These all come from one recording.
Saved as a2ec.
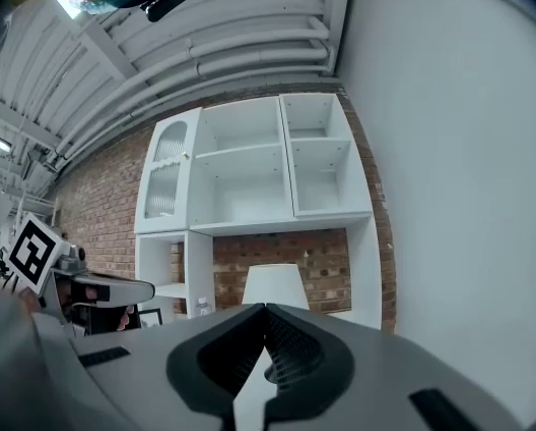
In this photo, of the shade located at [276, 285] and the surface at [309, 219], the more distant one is the surface at [309, 219].
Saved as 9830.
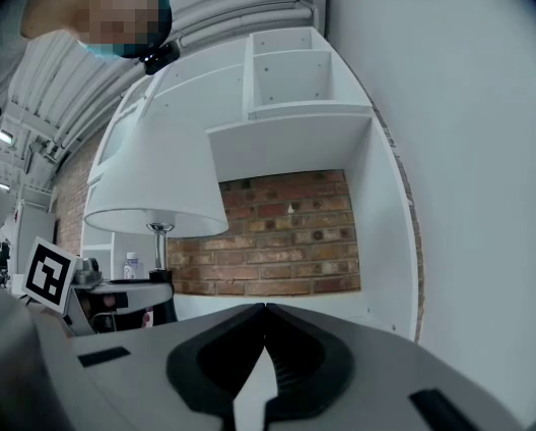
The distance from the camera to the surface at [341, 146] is 40.6 centimeters.
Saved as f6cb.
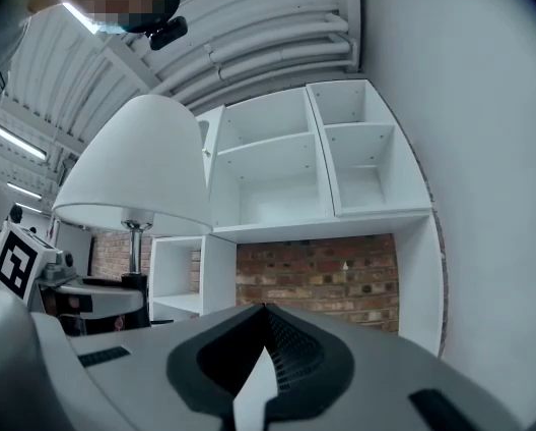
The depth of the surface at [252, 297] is 66.7 centimeters.
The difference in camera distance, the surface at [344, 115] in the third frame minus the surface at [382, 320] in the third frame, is 21.8 centimeters.
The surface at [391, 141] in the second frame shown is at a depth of 58.2 centimeters.
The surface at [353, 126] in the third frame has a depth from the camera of 44.2 centimeters.
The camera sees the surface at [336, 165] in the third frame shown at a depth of 64.9 centimeters.
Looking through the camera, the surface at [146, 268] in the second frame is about 40.5 centimeters away.
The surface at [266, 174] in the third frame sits 72.5 centimeters from the camera.
